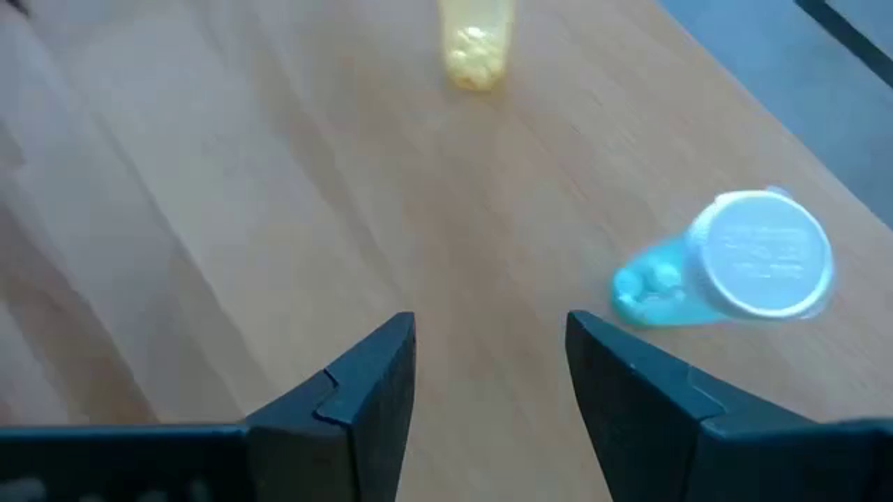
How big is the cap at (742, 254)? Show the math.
Physical size ~ 2.8 cm
Endpoints: (688, 254), (830, 254)
Size in the image = 830 - 688 = 142 px
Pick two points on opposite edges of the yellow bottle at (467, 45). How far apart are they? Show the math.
Physical size ~ 2.4 cm
Endpoints: (443, 45), (508, 45)
Size in the image = 508 - 443 = 65 px
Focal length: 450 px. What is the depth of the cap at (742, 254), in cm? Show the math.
Depth = focal length * physical size / size in the image = 450 * 2.8 / 142 = 8.9 cm
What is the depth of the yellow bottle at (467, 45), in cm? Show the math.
Depth = focal length * physical size / size in the image = 450 * 2.4 / 65 = 16.6 cm
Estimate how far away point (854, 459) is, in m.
0.04
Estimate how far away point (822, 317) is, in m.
0.15
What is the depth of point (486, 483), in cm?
13.7
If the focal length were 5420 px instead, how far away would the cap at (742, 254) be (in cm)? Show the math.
Depth = focal length * physical size / size in the image = 5420 * 2.8 / 142 = 106.9 cm
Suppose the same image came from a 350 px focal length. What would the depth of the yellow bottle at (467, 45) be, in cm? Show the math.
Depth = focal length * physical size / size in the image = 350 * 2.4 / 65 = 12.9 cm
